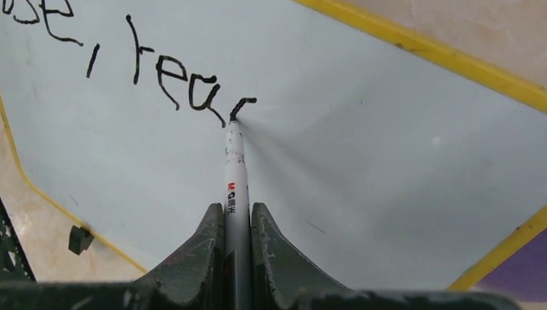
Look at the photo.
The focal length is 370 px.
the point at (194, 22) or the point at (59, 162) farther away: the point at (59, 162)
viewer distance to the point at (7, 253): 383 mm
range to the point at (386, 22): 131 mm
